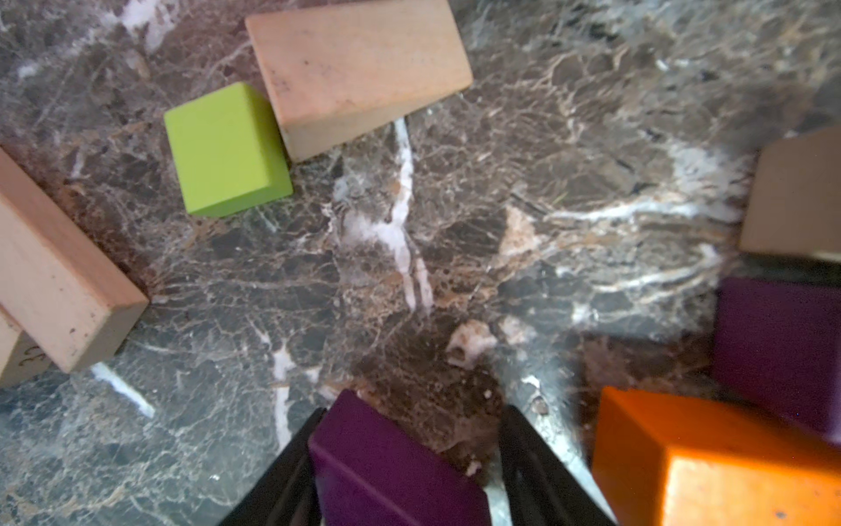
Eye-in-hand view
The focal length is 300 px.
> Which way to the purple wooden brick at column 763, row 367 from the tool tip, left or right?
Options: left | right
right
